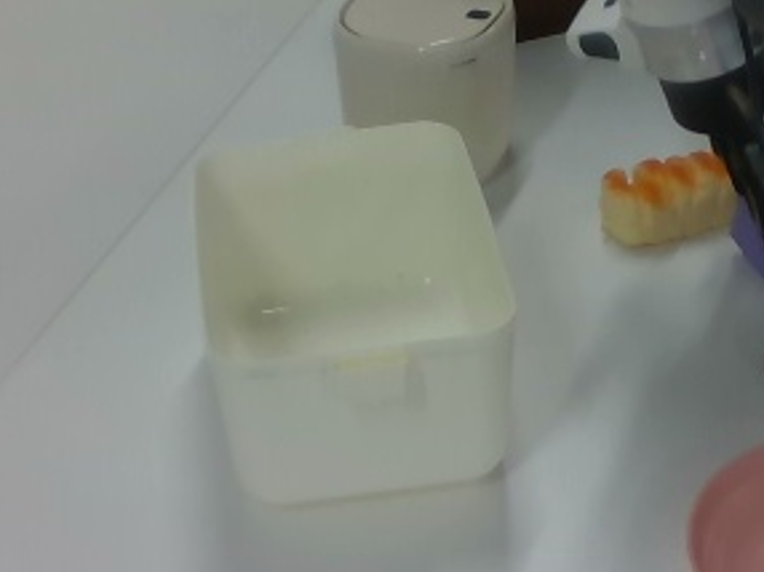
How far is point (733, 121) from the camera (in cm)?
104.7
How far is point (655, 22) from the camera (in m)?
0.996
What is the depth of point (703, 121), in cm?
105.1
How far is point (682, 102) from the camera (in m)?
1.048
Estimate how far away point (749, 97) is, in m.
1.037
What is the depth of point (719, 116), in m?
1.044
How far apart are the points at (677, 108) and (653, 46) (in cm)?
6.4
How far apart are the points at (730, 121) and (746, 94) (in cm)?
2.1
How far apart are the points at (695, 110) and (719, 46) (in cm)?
6.1
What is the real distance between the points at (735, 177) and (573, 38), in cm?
14.6
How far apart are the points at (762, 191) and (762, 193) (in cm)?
0.2
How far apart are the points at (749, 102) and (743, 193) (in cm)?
8.1
